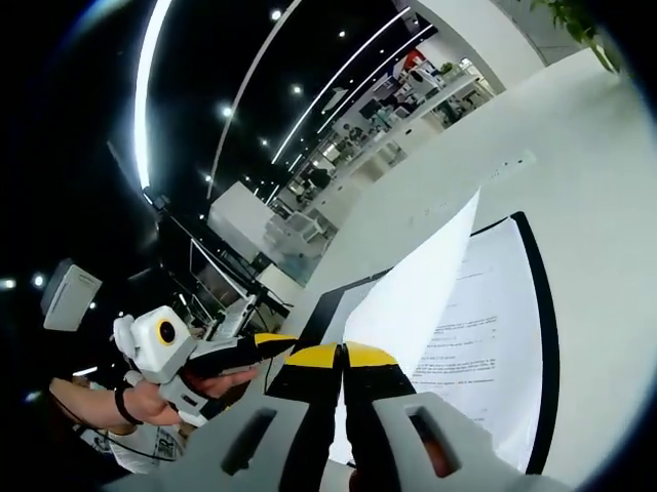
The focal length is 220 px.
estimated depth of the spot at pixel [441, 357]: 17.8 centimetres
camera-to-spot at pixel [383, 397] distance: 6.1 centimetres
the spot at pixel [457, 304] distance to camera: 20.9 centimetres
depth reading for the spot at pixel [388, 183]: 83.7 centimetres
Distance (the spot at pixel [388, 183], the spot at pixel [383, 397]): 86.3 centimetres
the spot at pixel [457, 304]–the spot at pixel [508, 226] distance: 12.7 centimetres
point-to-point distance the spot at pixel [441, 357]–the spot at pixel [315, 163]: 537.7 centimetres
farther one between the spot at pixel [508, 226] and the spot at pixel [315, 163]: the spot at pixel [315, 163]
